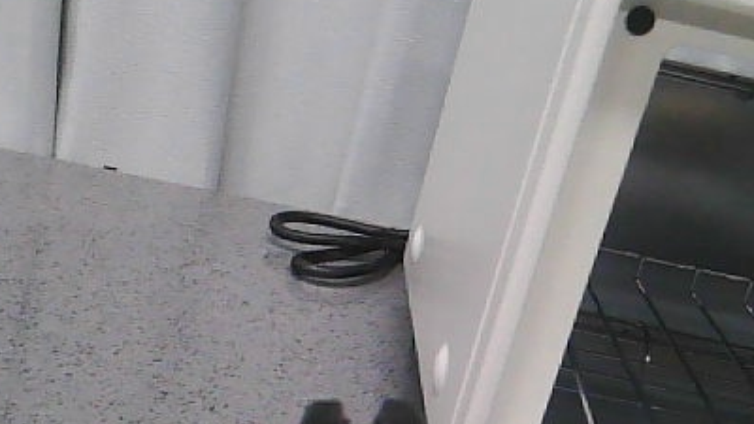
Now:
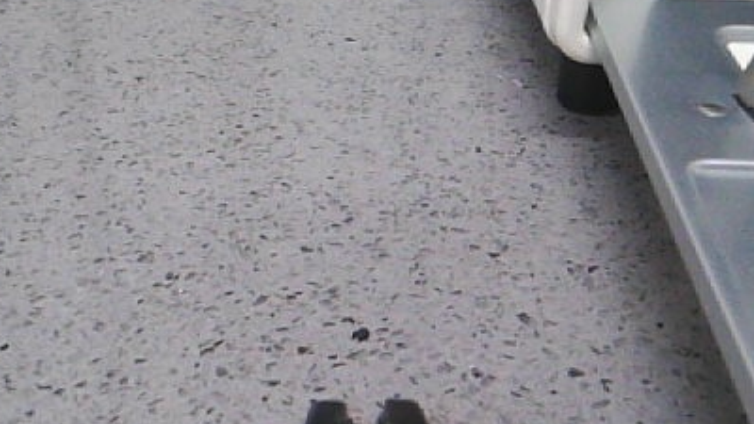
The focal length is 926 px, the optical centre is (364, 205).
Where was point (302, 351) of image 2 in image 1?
out of view
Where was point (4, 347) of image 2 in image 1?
out of view
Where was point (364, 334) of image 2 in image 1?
out of view
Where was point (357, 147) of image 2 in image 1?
out of view
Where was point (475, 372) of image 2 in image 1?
out of view
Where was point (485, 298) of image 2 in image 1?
out of view
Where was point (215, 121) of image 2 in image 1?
out of view
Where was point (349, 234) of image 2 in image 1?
out of view
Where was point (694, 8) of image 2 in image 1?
out of view
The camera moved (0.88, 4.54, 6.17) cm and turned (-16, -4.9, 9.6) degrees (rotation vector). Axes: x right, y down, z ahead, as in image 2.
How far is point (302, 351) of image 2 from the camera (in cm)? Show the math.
Match in image 1: out of view, so can't triangulate
Estimated depth: about 19.4 cm
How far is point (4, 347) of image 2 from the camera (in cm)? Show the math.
Match in image 1: out of view, so can't triangulate
Estimated depth: about 19.3 cm
